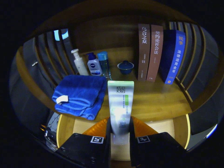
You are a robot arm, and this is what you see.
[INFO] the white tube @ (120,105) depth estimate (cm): 11.3
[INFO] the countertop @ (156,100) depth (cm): 22.4
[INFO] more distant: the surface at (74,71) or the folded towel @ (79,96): surface at (74,71)
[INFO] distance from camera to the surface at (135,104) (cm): 22.9
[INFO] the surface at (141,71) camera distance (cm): 28.0
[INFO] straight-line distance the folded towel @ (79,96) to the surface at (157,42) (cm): 30.8
